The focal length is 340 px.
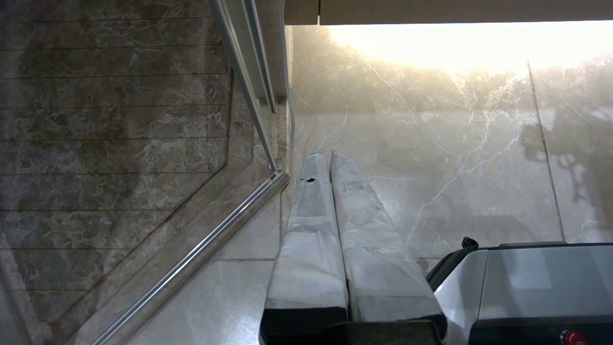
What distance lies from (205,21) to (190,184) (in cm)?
29.8

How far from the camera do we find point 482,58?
59.7cm

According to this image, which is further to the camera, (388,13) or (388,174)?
(388,174)

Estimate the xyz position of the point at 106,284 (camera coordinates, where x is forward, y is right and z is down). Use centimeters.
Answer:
(48.8, -29.0, 16.3)

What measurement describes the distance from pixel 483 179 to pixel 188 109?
487 millimetres

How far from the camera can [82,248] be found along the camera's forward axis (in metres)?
0.500

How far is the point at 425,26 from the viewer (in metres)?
0.617

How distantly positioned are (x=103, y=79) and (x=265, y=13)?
356 millimetres

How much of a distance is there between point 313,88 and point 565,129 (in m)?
0.410

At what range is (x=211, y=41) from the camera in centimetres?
60.6

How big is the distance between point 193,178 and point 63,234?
205mm

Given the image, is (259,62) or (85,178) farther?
(85,178)

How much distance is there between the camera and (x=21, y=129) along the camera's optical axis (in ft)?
1.789

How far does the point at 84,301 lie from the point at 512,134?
699mm

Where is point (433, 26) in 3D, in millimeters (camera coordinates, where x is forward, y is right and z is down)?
(615, 223, -257)

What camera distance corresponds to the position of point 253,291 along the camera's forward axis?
1.678 ft

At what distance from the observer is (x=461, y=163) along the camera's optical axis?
55.2 centimetres

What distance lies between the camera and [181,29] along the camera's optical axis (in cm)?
61.0

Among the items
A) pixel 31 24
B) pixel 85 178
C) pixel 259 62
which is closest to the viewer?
pixel 259 62

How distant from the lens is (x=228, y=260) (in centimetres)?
52.2

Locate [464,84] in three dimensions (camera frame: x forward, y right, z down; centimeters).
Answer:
(58.6, 26.4, -14.8)

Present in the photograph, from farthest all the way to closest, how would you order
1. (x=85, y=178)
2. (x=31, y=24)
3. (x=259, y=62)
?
(x=31, y=24) → (x=85, y=178) → (x=259, y=62)

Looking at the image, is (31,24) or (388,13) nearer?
(388,13)
